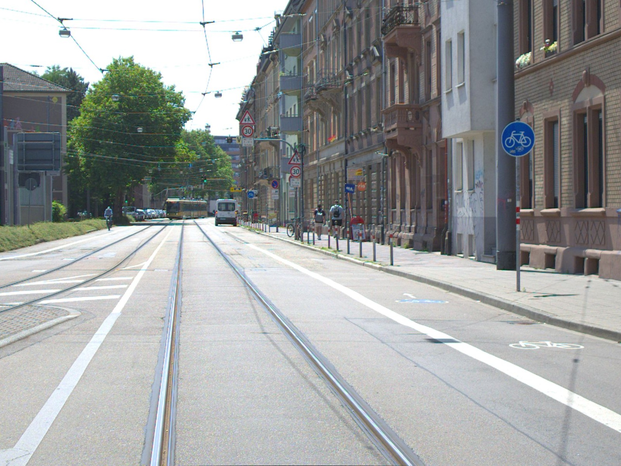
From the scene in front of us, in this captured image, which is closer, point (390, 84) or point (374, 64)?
point (390, 84)

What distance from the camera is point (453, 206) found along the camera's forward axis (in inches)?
1668

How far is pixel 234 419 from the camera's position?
9.54 meters

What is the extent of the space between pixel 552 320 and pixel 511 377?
23.3 feet

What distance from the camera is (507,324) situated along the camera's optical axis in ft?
60.0

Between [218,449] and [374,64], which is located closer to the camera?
[218,449]

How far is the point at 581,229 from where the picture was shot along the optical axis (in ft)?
90.5

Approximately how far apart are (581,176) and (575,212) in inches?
35.1

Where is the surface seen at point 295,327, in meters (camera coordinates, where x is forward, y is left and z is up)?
(17.26, 0.19, -1.22)

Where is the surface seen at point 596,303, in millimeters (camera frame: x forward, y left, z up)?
(19610, -4200, -1025)

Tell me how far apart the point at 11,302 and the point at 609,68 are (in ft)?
40.0

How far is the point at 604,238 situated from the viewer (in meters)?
26.2

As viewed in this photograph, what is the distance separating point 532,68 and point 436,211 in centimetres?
1381

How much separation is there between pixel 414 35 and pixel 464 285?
833 inches

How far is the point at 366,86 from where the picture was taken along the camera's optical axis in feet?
206

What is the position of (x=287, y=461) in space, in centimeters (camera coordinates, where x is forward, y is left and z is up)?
(791, 14, -135)

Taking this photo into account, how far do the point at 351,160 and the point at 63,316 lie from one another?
49.9 metres

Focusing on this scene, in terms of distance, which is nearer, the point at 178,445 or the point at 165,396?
the point at 178,445

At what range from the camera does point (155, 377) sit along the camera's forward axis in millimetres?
12007

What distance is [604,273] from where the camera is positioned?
2613cm

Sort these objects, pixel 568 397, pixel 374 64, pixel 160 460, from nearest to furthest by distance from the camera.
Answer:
pixel 160 460 → pixel 568 397 → pixel 374 64

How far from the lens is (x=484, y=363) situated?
13.0 m

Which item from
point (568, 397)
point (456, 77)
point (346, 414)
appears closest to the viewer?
point (346, 414)
